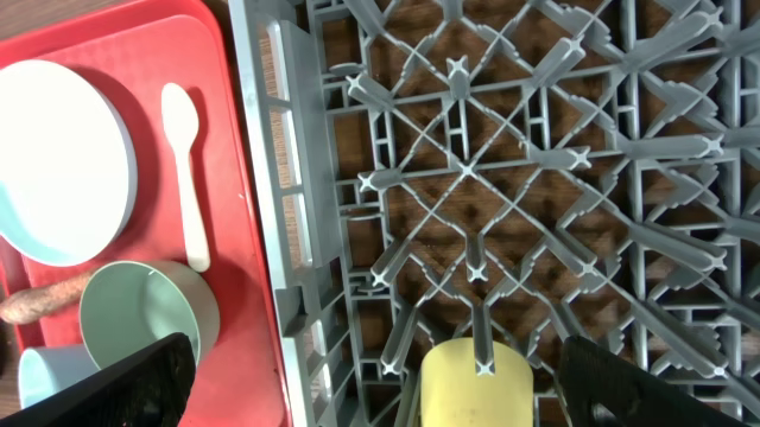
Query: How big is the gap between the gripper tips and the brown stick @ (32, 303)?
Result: 17.5 in
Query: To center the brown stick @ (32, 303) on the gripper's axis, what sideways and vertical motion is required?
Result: left: 13.4 in / down: 6.6 in
